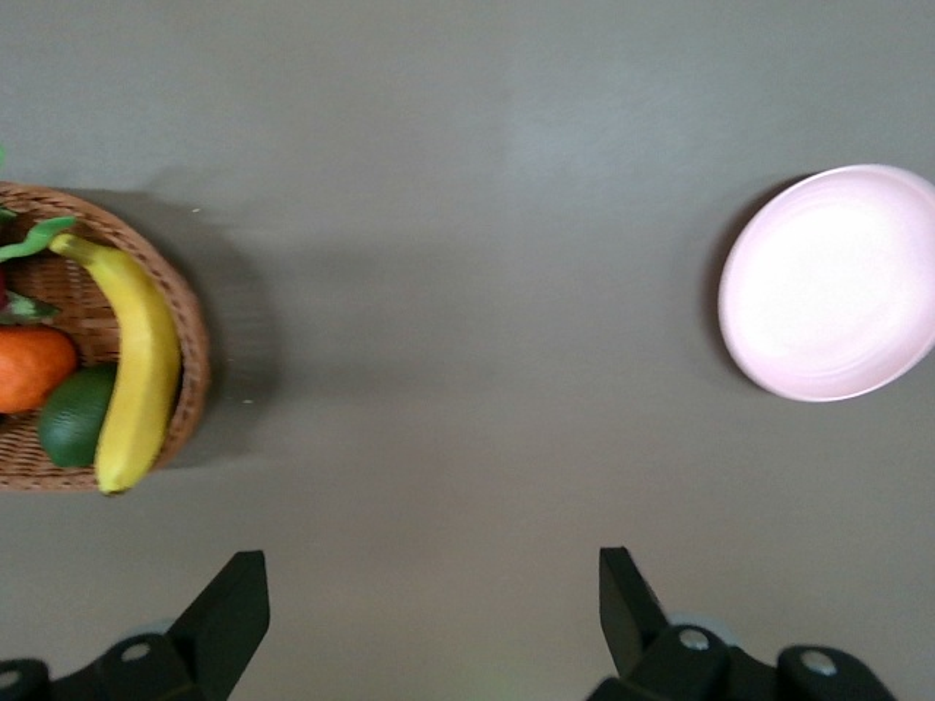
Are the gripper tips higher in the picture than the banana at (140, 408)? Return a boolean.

False

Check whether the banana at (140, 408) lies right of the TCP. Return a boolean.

False

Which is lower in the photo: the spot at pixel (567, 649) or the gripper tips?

The spot at pixel (567, 649)

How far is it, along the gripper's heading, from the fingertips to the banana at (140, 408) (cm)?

27.1

